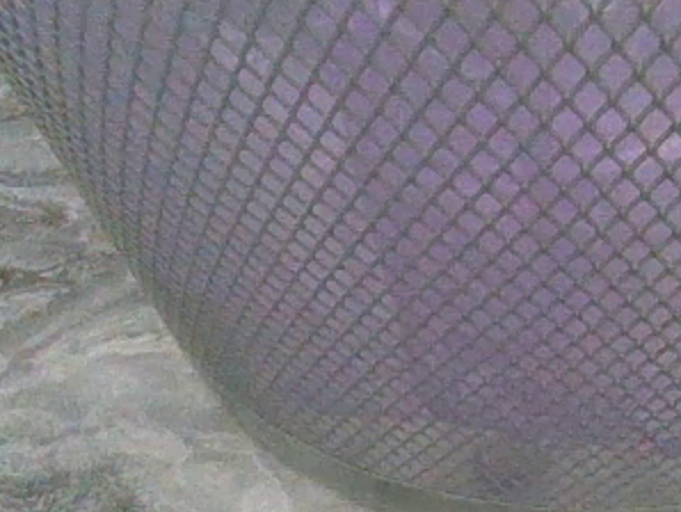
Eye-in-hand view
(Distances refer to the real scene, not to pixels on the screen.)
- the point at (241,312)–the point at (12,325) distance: 107 mm.
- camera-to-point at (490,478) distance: 143 mm.
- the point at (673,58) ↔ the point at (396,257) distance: 41 mm.
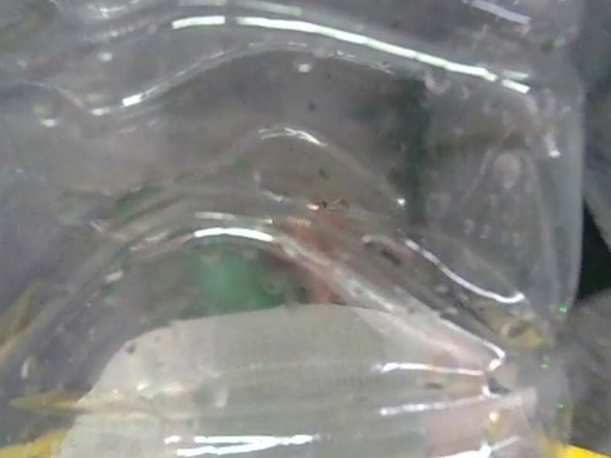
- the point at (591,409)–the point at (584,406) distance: 10 mm.
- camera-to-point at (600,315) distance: 728 mm.
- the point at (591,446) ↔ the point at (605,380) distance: 84 mm.
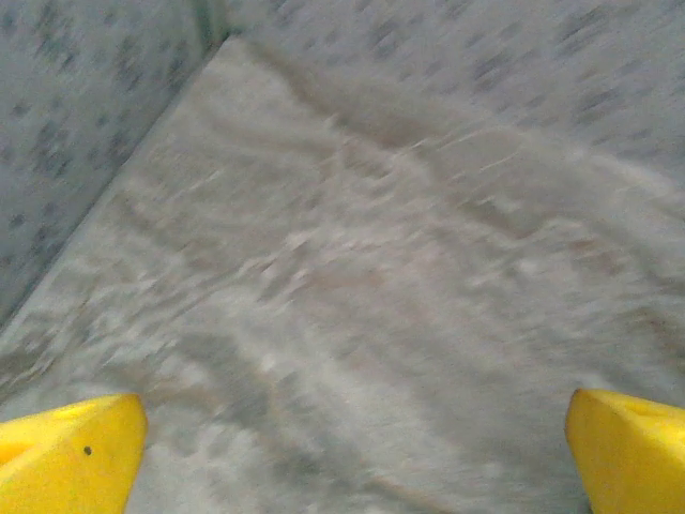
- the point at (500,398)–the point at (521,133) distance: 284 mm.
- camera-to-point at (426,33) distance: 424 mm.
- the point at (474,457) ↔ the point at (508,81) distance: 367 mm.
